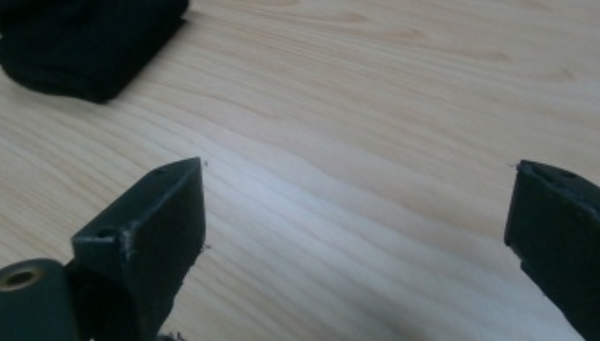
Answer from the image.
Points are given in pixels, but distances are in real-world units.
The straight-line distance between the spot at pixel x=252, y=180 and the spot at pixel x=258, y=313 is 58 mm.
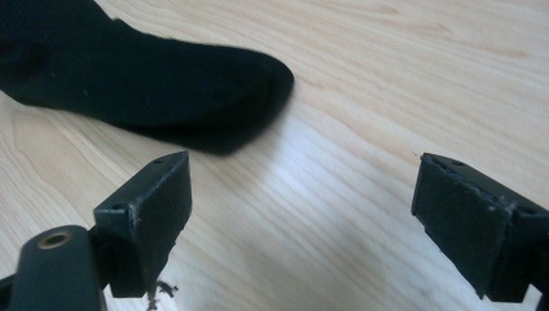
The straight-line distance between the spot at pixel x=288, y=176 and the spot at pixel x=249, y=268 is 47 mm.
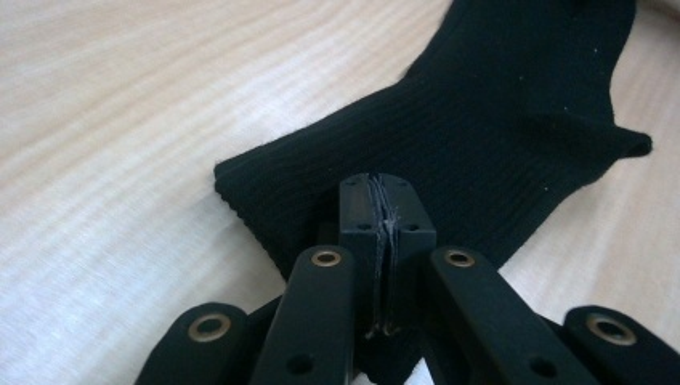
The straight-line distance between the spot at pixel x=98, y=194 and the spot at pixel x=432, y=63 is 144 mm.
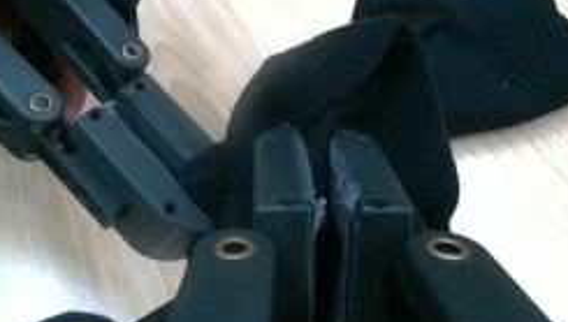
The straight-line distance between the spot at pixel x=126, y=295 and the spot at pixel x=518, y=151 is 169 mm.
